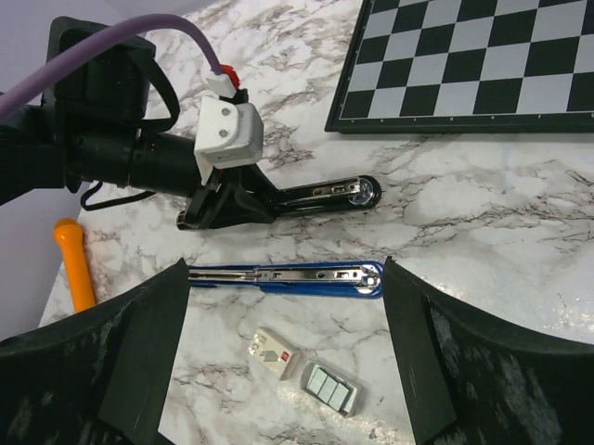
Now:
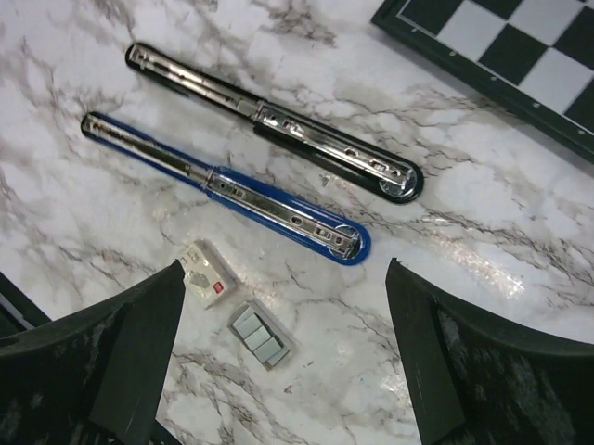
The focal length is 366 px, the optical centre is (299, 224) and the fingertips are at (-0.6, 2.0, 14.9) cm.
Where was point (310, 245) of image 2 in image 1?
[343, 294]
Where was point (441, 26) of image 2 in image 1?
[368, 110]
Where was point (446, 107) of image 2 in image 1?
[400, 153]
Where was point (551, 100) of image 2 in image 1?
[461, 111]
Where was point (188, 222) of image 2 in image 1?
[255, 317]
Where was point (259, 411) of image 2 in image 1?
out of view
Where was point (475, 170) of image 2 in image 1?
[440, 182]
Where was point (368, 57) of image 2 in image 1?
[337, 151]
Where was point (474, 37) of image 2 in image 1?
[390, 105]
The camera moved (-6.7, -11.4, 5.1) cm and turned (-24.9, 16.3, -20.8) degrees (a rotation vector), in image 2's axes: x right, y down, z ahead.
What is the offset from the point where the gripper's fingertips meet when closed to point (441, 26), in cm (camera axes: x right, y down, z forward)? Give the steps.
In image 1: (368, 110)
Lens distortion: small
Corrected for the turn = (368, 110) rotated by (24.9, -16.3, 20.8) degrees = (345, -72)
Shift in y = -72 - 26 = -98 px
Pixels from centre = -72 - 224 = -296 px
Depth = (focal length * move down - pixels from centre * move ahead) / shift = (366 * (-11.4) - (-296) * 5.1) / (-98) = (-4172.4 - (-1509.6)) / (-98) = -2662.8 / (-98) = 27.2 cm
Right of the camera ≈ 10.7 cm
Down from the camera ≈ -15.0 cm
From the fingertips = (right, down, depth) - fingertips = (10.7, -15.0, 27.2) - (-0.6, 2.0, 14.9) = (11.3, -17.0, 12.3) cm
Between the fingers? no
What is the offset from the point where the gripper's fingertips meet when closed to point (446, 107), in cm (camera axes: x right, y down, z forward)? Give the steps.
In image 1: (400, 153)
Lens distortion: small
Corrected for the turn = (400, 153) rotated by (24.9, -16.3, 20.8) degrees = (354, 2)
Shift in y = 2 - 107 = -105 px
Pixels from centre = 2 - 224 = -222 px
Depth = (focal length * move down - pixels from centre * move ahead) / shift = (366 * (-11.4) - (-222) * 5.1) / (-105) = (-4172.4 - (-1132.2)) / (-105) = -3040.2 / (-105) = 29.0 cm
Right of the camera ≈ 11.8 cm
Down from the camera ≈ -9.4 cm
From the fingertips = (right, down, depth) - fingertips = (11.8, -9.4, 29.0) - (-0.6, 2.0, 14.9) = (12.4, -11.4, 14.1) cm
Between the fingers? no
